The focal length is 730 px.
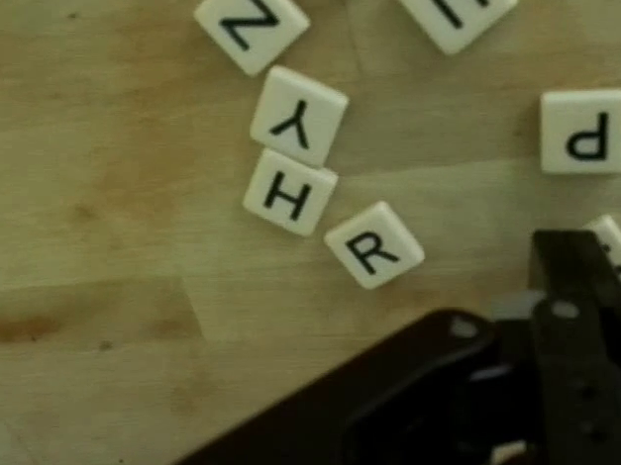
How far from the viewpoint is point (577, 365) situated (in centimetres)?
9.9

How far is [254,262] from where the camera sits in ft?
0.65

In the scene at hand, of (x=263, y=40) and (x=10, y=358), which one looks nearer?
(x=263, y=40)

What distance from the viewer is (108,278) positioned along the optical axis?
0.709 ft

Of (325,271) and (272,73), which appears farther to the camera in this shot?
(325,271)

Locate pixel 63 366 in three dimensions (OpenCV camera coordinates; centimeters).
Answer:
(-7.4, 4.1, 24.0)

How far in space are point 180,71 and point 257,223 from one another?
0.04 metres

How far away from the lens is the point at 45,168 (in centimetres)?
20.3

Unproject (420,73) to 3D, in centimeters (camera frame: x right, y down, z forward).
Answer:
(2.4, -3.5, 15.9)

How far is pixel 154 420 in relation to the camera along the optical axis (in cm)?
24.2

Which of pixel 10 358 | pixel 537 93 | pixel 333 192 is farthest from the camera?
pixel 10 358

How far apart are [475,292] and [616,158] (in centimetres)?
5.2

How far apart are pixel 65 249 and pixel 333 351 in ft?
0.26

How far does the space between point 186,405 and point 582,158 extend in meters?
0.14

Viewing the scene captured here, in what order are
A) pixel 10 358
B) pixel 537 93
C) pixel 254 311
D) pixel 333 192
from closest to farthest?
1. pixel 537 93
2. pixel 333 192
3. pixel 254 311
4. pixel 10 358

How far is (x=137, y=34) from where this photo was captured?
17.5 cm

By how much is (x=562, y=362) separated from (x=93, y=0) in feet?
0.44

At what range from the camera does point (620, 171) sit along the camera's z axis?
5.98 inches

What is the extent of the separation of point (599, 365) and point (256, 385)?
138 mm

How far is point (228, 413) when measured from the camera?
0.757ft

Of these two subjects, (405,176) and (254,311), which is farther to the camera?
(254,311)

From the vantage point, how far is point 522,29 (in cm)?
14.7

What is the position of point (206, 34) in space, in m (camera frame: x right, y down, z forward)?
(-0.023, -0.045, 0.170)
